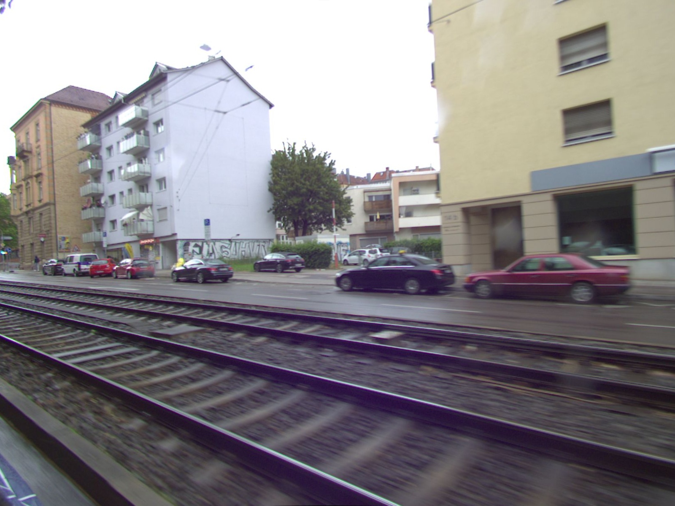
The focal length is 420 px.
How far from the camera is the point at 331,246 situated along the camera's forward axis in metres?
33.7

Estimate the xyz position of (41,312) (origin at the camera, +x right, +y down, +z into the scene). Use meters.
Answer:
(-7.39, 1.45, 10.31)

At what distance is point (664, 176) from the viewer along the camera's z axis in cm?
1468

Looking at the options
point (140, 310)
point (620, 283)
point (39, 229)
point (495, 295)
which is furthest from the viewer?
point (39, 229)

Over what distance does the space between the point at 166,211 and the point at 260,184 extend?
1081 cm

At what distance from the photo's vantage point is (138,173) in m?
39.3

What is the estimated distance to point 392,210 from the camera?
53837 mm

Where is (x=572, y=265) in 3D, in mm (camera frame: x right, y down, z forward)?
(6704, 333, 12198)

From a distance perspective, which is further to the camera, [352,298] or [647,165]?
[647,165]

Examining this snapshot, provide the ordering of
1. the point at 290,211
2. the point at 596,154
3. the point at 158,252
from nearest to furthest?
the point at 596,154 < the point at 158,252 < the point at 290,211

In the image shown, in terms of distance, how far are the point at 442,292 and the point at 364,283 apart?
3.15 m

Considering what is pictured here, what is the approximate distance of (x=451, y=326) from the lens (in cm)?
1964

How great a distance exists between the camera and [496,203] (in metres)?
21.8

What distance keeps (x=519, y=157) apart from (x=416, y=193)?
3621 cm

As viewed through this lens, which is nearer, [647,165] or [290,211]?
[647,165]

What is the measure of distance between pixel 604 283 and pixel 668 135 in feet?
22.4

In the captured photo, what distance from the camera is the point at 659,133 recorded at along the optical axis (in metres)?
14.8

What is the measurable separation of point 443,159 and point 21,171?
6230cm

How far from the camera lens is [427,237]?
53.7m

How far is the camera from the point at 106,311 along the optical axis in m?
9.93

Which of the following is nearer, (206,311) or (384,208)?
(206,311)

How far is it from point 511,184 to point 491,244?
15.3ft

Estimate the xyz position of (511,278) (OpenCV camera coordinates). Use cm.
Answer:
(538, 76, 1317)
